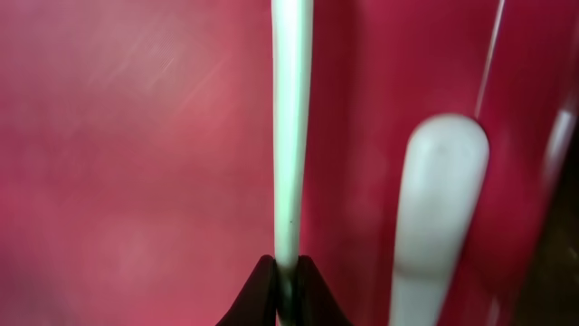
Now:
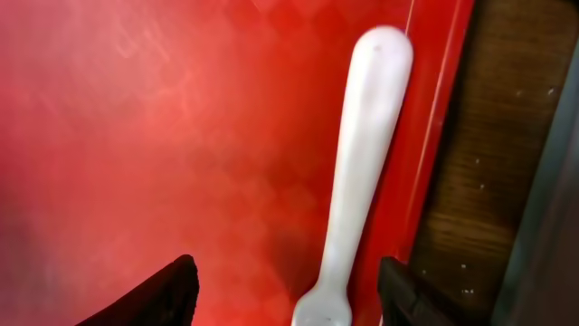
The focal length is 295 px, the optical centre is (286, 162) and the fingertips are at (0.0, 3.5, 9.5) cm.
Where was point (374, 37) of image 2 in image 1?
[438, 133]
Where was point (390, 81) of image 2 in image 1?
[458, 187]
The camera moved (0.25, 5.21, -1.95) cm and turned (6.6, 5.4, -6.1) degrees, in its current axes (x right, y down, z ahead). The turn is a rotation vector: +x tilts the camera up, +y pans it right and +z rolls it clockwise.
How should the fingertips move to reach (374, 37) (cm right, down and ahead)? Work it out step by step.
Match in image 1: (438, 133)
Lens distortion: small
Corrected for the turn = (438, 133) rotated by (-6.6, -5.4, 6.1) degrees = (404, 182)
Shift in y = 182 - 37 = 145 px
Pixels from centre = 182 - 162 = 20 px
Depth = (focal length × move down - pixels from centre × move ahead) / shift = (295 × 5.21 - 20 × (-1.95)) / 145 = (1536.95 - (-39)) / 145 = 1575.95 / 145 = 10.9 cm
Right of the camera = (x - centre x) × depth / focal length = (374 - 286) × 10.9 / 295 = 3.3 cm
Down from the camera = (y - centre y) × depth / focal length = (37 - 162) × 10.9 / 295 = -4.6 cm
From the fingertips = (right, down, depth) - fingertips = (3.3, -4.6, 10.9) - (0.0, 3.5, 9.5) = (3.3, -8.1, 1.4) cm
If I closed now, would that point be between the fingertips? no
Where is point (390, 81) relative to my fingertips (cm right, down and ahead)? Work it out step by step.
Match in image 1: (458, 187)
Lens distortion: small
Corrected for the turn = (458, 187) rotated by (-6.6, -5.4, 6.1) degrees = (420, 236)
Shift in y = 236 - 81 = 155 px
Pixels from centre = 236 - 162 = 74 px
Depth = (focal length × move down - pixels from centre × move ahead) / shift = (295 × 5.21 - 74 × (-1.95)) / 155 = (1536.95 - (-144.3)) / 155 = 1681.25 / 155 = 10.8 cm
Right of the camera = (x - centre x) × depth / focal length = (390 - 286) × 10.8 / 295 = 3.8 cm
Down from the camera = (y - centre y) × depth / focal length = (81 - 162) × 10.8 / 295 = -3.0 cm
From the fingertips = (right, down, depth) - fingertips = (3.8, -3.0, 10.8) - (0.0, 3.5, 9.5) = (3.8, -6.5, 1.3) cm
If I closed now, would that point be between the fingertips? no
